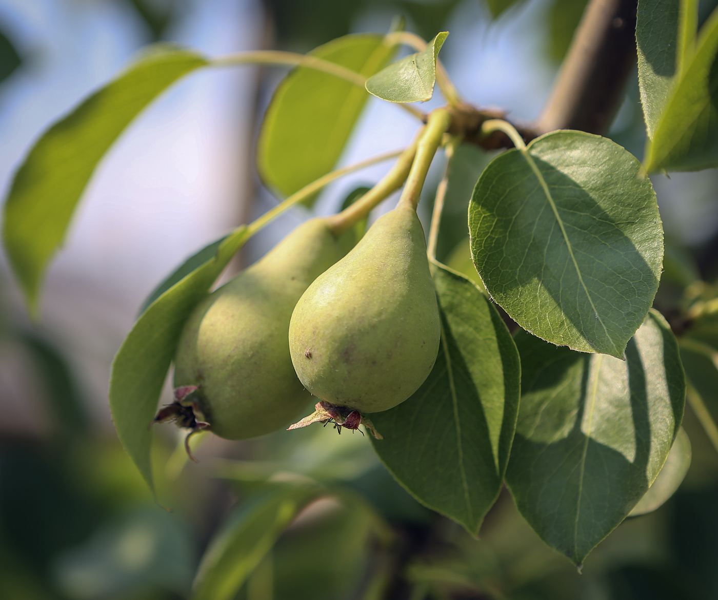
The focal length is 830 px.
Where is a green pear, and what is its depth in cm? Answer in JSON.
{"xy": [251, 341], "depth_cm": 17.6}
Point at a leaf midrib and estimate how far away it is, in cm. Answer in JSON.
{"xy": [565, 236], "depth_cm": 17.1}
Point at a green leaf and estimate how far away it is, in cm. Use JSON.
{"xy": [457, 409], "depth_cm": 18.3}
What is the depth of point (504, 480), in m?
0.178
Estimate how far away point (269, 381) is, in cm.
17.6
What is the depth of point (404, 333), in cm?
16.0
